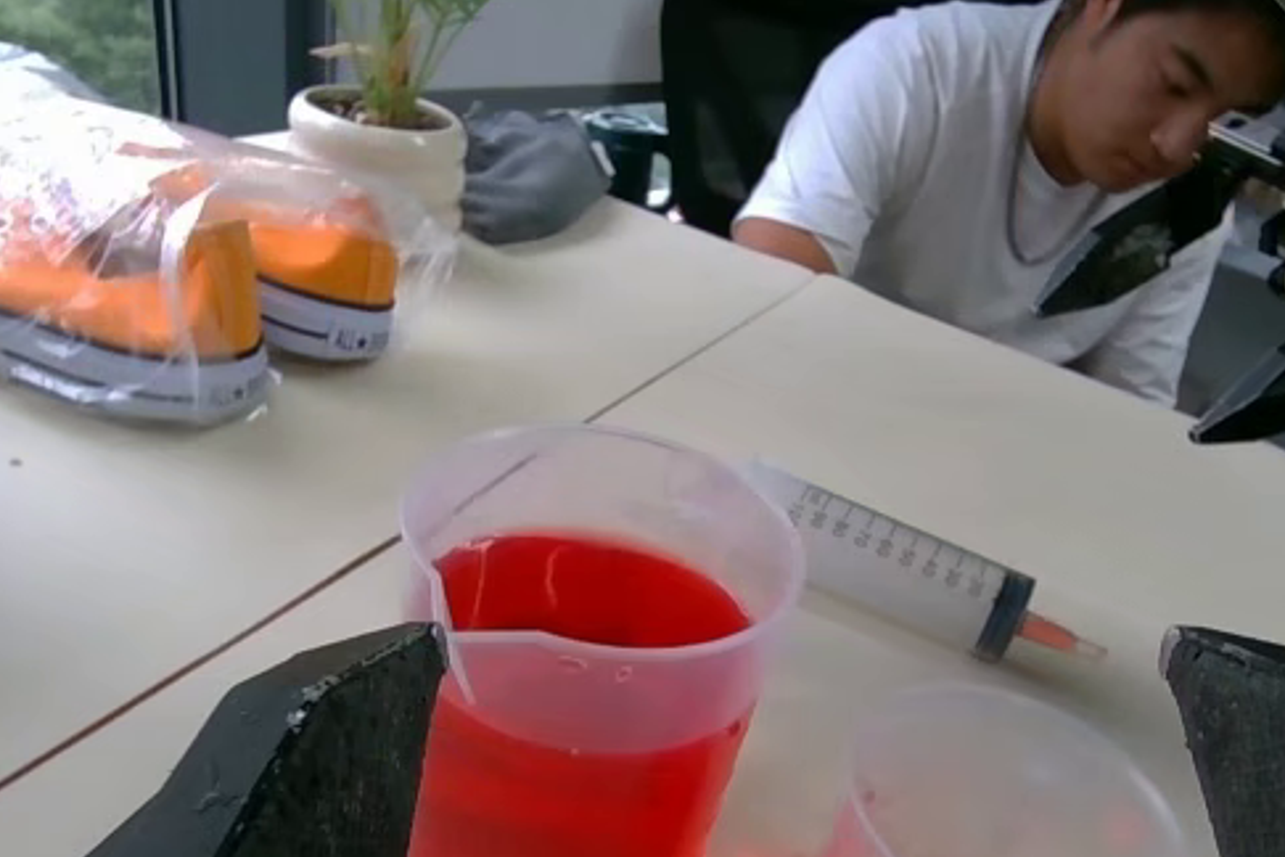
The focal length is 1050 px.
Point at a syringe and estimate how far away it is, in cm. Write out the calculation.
Position in the image: (879, 564)
Edges: (901, 622), (937, 537)
Apparent size = √((937 − 901)² + (622 − 537)²) = 92 px
True size ≈ 3.6 cm
Depth = focal length × true size / apparent size = 1050 × 3.6 / 92 = 41.1 cm
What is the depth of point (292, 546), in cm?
36.2
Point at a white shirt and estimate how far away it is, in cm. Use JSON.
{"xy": [897, 162], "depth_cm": 91.5}
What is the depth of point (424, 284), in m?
0.487
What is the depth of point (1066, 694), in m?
0.394
